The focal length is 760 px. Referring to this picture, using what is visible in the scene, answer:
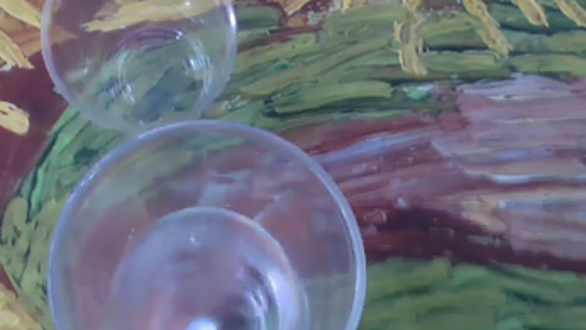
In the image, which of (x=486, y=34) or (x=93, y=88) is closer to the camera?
(x=93, y=88)

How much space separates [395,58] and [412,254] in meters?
0.099

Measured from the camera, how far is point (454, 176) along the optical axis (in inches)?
15.51

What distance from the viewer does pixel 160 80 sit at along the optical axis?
381 millimetres

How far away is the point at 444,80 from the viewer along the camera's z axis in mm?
398

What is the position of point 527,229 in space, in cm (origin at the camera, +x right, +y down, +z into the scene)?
(11.7, 3.3, 39.6)

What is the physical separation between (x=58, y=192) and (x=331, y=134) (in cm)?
13.9

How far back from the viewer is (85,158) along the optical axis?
14.79 inches

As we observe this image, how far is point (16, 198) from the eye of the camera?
1.209 feet

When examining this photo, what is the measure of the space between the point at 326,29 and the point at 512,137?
0.355 ft

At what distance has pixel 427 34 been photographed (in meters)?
0.397

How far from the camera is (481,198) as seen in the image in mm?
395

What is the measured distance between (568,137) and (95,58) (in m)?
0.240

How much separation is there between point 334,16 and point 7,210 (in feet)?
0.624

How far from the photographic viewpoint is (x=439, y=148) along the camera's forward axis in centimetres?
39.4

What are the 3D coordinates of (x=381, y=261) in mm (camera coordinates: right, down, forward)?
(44, 48, 387)

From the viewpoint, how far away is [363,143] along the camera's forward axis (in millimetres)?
390

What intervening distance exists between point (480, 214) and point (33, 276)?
8.88 inches

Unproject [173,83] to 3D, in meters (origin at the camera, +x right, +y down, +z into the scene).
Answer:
(-0.060, -0.041, 0.382)
